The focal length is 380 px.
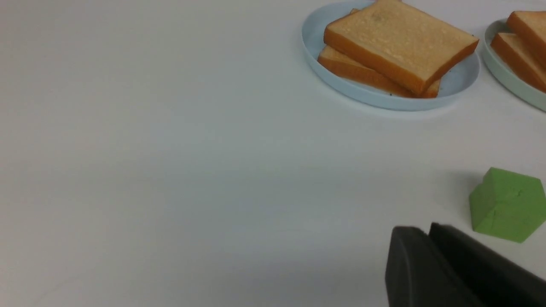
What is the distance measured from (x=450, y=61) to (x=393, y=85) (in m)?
0.061

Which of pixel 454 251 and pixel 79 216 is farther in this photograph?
pixel 79 216

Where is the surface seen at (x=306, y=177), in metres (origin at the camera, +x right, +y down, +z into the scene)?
(0.024, 0.014, 0.290)

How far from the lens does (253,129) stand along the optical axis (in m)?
0.320

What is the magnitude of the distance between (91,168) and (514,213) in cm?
28.7

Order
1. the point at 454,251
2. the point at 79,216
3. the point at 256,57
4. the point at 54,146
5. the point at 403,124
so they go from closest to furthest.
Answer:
the point at 454,251, the point at 79,216, the point at 54,146, the point at 403,124, the point at 256,57

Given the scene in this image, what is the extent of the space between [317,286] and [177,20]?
0.336 metres

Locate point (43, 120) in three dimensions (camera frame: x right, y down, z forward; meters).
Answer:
(-0.182, -0.030, 0.304)

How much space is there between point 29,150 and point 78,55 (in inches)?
4.97

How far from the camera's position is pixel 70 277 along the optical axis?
220mm

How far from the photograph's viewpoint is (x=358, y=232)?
0.259m

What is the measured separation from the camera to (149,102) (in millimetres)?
331

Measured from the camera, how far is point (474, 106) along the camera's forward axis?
1.230 feet

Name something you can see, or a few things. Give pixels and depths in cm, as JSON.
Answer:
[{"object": "green cube", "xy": [505, 205], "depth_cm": 24.6}]

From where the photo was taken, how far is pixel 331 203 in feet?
0.901

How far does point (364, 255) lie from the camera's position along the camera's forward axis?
24.8 centimetres

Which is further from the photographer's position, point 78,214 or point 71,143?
point 71,143

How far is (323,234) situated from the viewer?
0.841 feet
